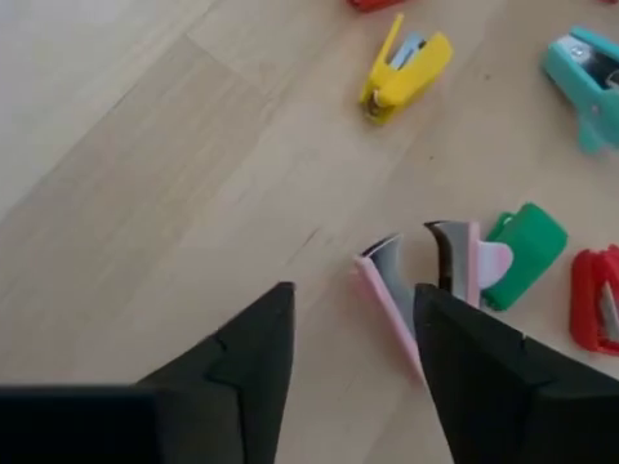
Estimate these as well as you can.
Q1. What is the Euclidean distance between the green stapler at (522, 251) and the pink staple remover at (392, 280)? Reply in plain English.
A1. 4.6 cm or so.

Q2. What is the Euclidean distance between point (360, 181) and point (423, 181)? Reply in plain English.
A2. 2.5 cm or so.

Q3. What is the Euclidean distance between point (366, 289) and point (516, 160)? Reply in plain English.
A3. 8.5 cm or so.

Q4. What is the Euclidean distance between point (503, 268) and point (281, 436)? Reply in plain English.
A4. 9.0 cm or so.

